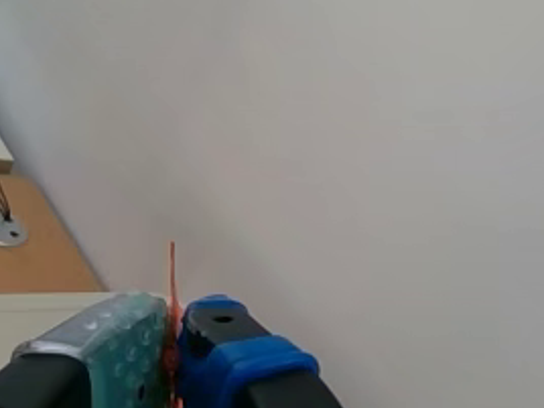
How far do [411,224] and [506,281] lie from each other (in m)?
0.105

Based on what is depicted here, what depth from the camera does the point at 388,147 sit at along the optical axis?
29.22 inches

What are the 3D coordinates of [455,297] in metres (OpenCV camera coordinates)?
(0.158, 0.081, 0.685)

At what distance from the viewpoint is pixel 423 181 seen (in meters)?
0.714

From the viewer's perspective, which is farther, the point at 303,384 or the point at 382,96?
the point at 382,96

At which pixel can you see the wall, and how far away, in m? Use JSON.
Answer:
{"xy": [504, 128], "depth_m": 0.665}

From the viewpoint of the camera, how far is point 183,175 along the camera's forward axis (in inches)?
36.76

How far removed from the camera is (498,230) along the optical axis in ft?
2.173

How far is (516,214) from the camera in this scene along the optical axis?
0.652 metres

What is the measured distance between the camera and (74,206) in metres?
1.086

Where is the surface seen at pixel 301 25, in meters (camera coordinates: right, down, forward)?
(0.029, -0.175, 0.821)

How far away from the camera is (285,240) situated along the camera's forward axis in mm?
823

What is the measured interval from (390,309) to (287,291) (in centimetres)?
12.8

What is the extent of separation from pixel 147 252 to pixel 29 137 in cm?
31.6

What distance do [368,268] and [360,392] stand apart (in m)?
0.119

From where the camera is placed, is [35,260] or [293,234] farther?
[35,260]

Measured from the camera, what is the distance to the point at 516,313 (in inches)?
25.41

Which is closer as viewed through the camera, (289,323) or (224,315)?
(224,315)
